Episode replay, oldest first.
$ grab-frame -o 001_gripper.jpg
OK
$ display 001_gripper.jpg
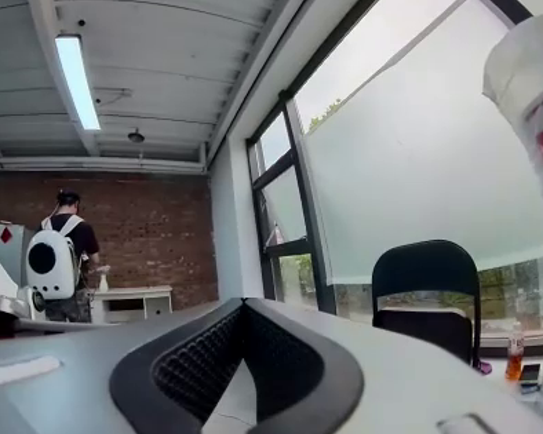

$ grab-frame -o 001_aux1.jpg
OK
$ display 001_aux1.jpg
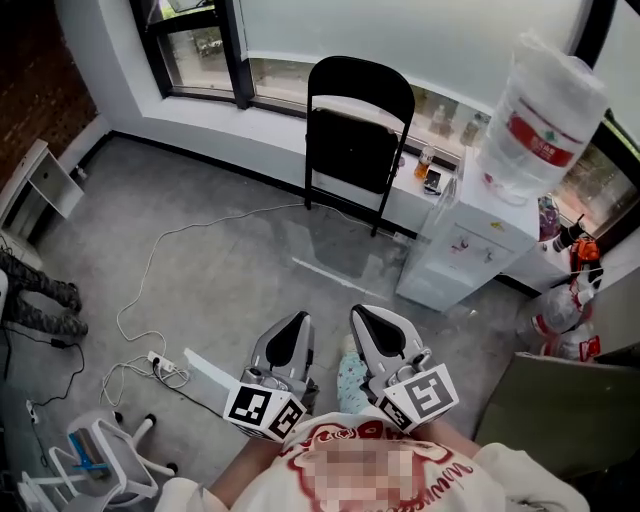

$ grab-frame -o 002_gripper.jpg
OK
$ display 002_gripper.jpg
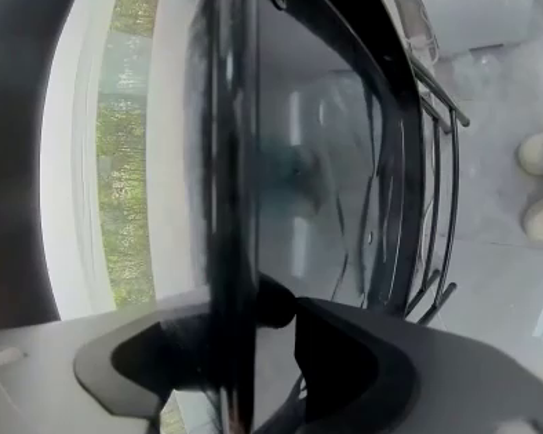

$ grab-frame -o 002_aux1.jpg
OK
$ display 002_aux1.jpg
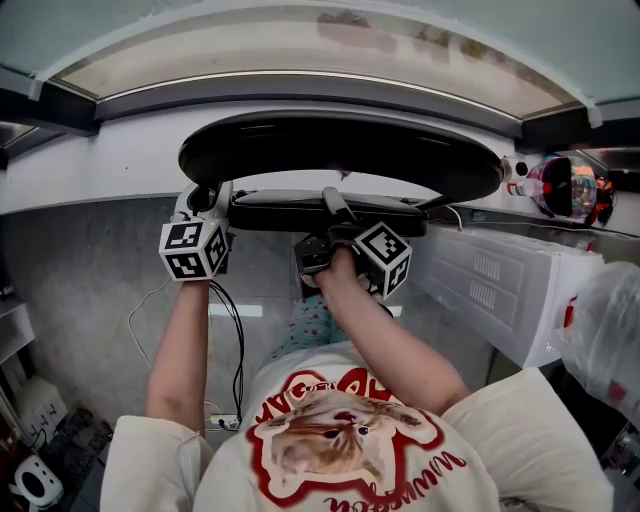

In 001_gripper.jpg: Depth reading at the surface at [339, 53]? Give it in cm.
129
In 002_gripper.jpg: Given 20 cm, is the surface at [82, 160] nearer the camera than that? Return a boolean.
false
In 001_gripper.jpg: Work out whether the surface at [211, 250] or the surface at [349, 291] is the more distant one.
surface at [211, 250]
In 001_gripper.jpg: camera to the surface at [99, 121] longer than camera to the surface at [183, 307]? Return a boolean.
false
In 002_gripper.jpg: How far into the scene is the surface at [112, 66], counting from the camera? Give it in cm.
29
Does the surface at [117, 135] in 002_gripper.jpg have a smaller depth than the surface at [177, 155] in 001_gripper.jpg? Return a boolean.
true
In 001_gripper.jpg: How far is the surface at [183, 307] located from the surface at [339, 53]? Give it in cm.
337
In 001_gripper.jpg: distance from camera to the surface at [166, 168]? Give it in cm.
275
